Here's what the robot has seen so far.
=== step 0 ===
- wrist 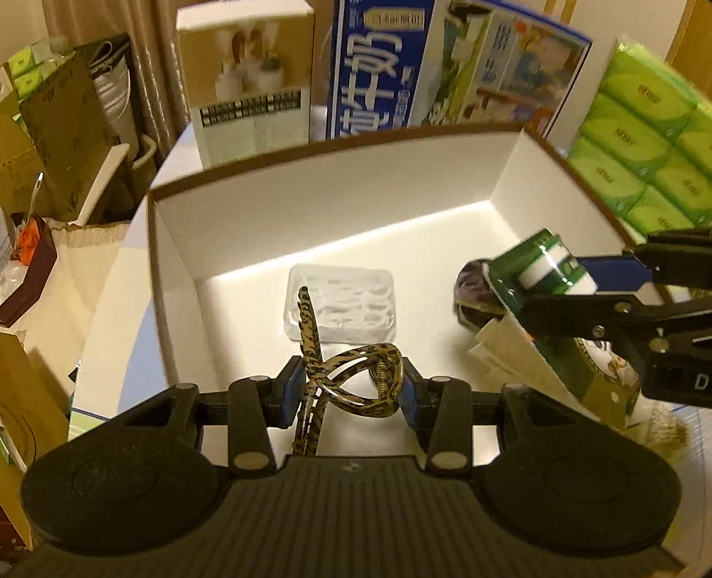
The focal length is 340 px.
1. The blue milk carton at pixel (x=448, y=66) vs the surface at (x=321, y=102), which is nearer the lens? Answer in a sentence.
From the camera's viewpoint, the closer of the blue milk carton at pixel (x=448, y=66) and the surface at (x=321, y=102) is the blue milk carton at pixel (x=448, y=66).
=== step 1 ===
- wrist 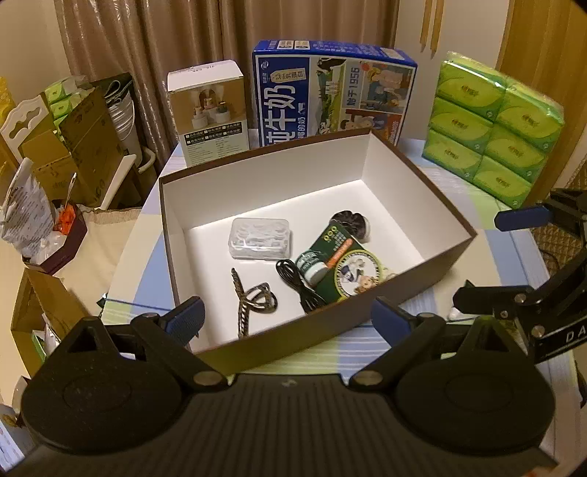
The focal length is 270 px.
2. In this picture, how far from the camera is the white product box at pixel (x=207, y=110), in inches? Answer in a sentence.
The distance from the camera to the white product box at pixel (x=207, y=110) comes out to 16.8 in.
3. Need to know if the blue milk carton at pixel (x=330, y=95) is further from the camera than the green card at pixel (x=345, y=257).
yes
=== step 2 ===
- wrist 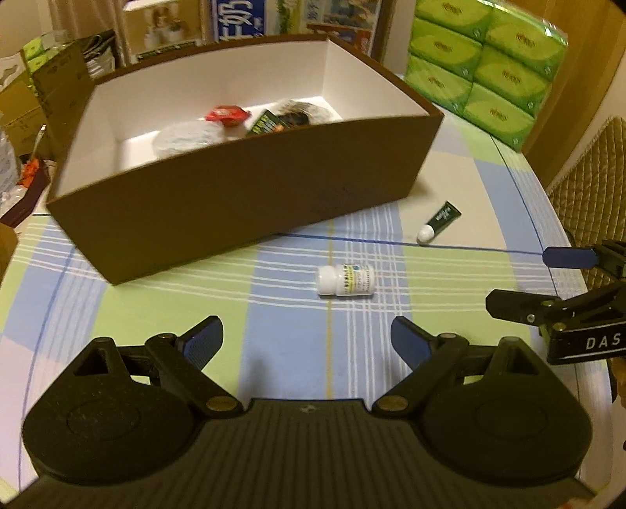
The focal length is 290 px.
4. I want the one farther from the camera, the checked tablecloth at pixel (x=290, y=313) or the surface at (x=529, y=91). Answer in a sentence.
Of the checked tablecloth at pixel (x=290, y=313) and the surface at (x=529, y=91), the one with the larger depth is the surface at (x=529, y=91).
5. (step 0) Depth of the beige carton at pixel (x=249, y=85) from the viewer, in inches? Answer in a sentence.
From the lens, the beige carton at pixel (x=249, y=85) is about 11.0 in away.
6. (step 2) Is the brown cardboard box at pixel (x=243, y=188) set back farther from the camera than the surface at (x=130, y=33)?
no
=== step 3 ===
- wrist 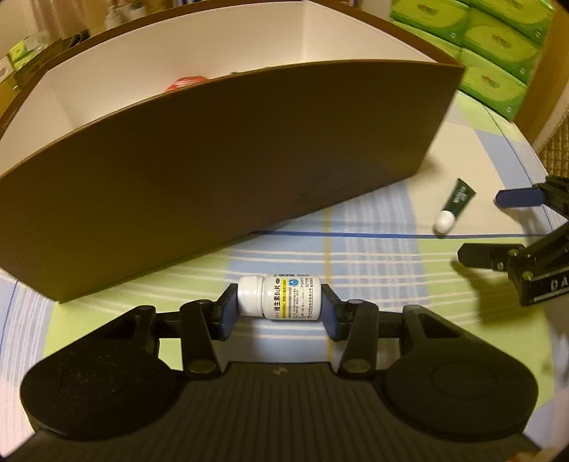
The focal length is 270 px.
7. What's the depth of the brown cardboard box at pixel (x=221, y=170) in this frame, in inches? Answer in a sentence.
The z-distance from the camera to the brown cardboard box at pixel (x=221, y=170) is 4.9 in.
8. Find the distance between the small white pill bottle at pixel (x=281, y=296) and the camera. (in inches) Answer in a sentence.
The estimated depth of the small white pill bottle at pixel (x=281, y=296) from the camera is 5.4 in.
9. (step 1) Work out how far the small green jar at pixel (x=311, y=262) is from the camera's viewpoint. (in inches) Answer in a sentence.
In camera coordinates, the small green jar at pixel (x=311, y=262) has a depth of 13.4 in.
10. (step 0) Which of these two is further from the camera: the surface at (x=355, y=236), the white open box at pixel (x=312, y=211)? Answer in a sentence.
Comparing the white open box at pixel (x=312, y=211) and the surface at (x=355, y=236), the more distant object is the surface at (x=355, y=236).
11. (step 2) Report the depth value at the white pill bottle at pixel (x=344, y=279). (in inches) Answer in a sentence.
From the lens, the white pill bottle at pixel (x=344, y=279) is about 9.2 in away.
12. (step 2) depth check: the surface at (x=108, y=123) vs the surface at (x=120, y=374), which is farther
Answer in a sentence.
Measured from the camera, the farther of the surface at (x=108, y=123) and the surface at (x=120, y=374) is the surface at (x=108, y=123).
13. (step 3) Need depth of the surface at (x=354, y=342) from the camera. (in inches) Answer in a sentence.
By my estimate, the surface at (x=354, y=342) is 2.8 in from the camera.
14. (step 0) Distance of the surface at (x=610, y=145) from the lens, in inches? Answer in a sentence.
The surface at (x=610, y=145) has a depth from the camera of 13.5 in.
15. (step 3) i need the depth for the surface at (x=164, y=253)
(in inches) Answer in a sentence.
The surface at (x=164, y=253) has a depth from the camera of 6.3 in.
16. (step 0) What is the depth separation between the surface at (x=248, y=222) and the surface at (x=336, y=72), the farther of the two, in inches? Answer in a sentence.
Seen from the camera, the surface at (x=336, y=72) lies further off than the surface at (x=248, y=222) by about 1.9 in.
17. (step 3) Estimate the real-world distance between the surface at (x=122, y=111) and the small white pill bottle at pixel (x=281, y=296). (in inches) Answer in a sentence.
The 3D distance between the surface at (x=122, y=111) and the small white pill bottle at pixel (x=281, y=296) comes to 4.5 in.
